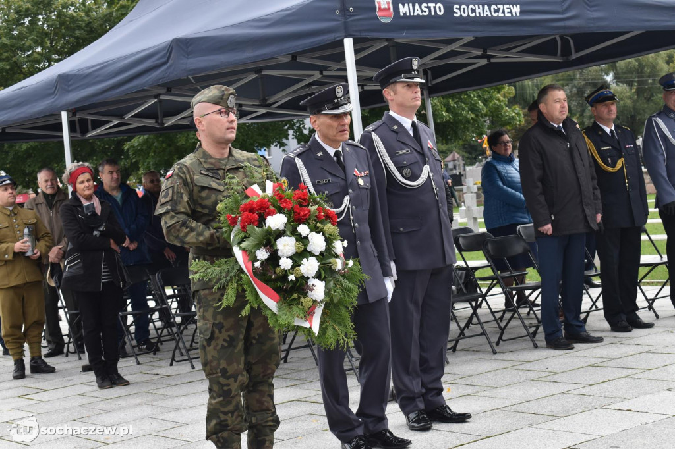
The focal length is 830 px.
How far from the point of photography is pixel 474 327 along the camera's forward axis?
29.3 ft

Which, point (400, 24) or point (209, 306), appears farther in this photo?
point (400, 24)

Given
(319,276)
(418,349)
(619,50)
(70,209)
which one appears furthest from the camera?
(619,50)

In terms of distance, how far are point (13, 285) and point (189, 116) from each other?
423cm

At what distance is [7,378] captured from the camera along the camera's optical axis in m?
8.49

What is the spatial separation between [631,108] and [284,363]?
188ft

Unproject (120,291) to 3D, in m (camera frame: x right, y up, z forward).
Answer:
(-1.96, -0.61, 7.49)

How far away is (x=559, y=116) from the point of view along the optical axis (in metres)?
7.21

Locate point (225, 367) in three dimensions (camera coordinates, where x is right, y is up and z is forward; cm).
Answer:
(-55, -71, 407)

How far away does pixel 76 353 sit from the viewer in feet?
32.6

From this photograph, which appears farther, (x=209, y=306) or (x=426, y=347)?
(x=426, y=347)

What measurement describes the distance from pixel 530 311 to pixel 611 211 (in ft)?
6.79

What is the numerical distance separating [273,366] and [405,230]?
144 cm

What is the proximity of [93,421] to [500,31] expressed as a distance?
169 inches

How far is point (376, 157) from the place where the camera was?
17.2 ft

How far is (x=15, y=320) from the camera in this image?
8469mm

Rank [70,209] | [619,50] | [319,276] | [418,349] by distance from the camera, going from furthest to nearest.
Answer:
[619,50]
[70,209]
[418,349]
[319,276]

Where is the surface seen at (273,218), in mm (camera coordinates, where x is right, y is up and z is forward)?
(-293, 29, 3801)

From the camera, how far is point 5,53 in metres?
21.8

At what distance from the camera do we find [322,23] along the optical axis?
5.88m

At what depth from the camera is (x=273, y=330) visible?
421cm

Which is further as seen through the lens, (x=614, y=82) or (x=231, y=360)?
(x=614, y=82)

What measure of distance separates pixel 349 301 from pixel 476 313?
3707 millimetres
